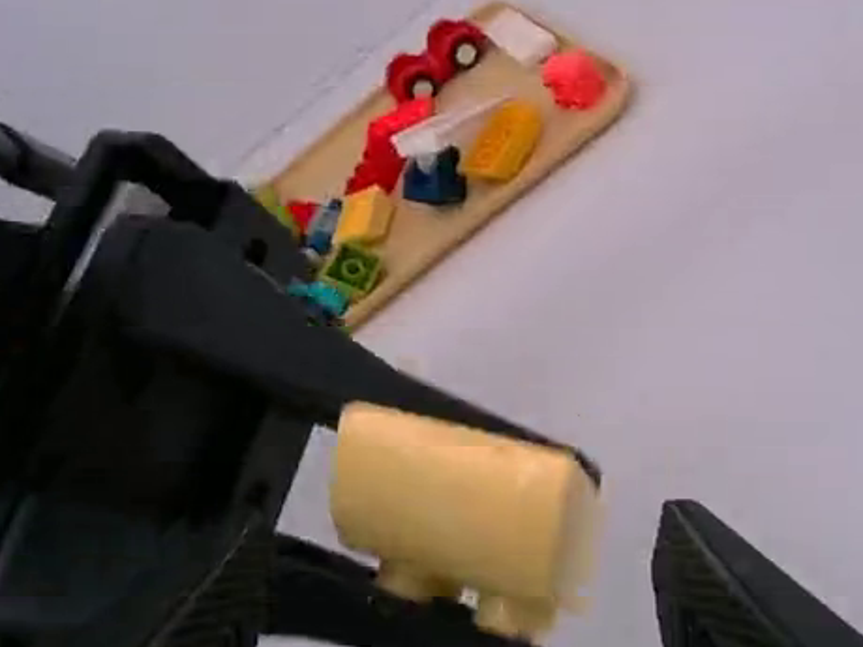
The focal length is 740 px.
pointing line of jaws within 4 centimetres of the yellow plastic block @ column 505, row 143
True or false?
false
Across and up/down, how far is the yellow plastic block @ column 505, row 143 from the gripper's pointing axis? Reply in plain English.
To center the yellow plastic block @ column 505, row 143 on the tool axis, the gripper moves 3 centimetres to the right and 6 centimetres down.
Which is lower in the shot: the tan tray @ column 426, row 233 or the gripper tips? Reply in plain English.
In the shot, the gripper tips appear lower than the tan tray @ column 426, row 233.
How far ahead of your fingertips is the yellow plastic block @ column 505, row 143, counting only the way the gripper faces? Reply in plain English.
Moving straight along its axis, the tool tip reaches the level of the yellow plastic block @ column 505, row 143 after 41 centimetres.
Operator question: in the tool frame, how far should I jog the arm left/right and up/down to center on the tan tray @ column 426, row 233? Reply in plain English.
The in-plane displacement from the gripper axis to the tan tray @ column 426, row 233 amounts to 3 centimetres to the left and 13 centimetres down.
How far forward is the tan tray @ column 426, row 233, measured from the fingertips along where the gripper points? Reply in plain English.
Projected onto the approach axis, the distance from the fingertips to the tan tray comes to 41 centimetres.
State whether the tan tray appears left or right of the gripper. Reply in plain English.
In the photo, the tan tray is found to the left of the gripper.
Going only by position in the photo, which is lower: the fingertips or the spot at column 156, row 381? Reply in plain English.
The fingertips are lower in the photo.
